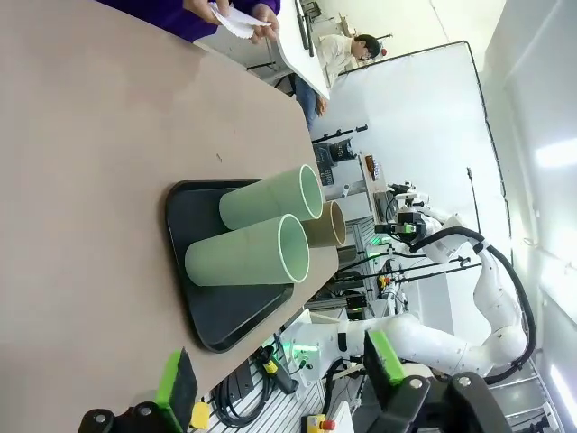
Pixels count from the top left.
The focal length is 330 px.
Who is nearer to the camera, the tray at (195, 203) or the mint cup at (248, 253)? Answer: The mint cup.
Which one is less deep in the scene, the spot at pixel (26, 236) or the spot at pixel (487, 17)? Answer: The spot at pixel (26, 236).
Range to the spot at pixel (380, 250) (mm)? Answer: 2475 mm.
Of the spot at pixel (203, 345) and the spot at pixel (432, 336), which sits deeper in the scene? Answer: The spot at pixel (432, 336).
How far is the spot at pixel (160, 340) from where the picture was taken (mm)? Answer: 369 mm.
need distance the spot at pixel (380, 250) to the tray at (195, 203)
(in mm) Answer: 2198 mm.
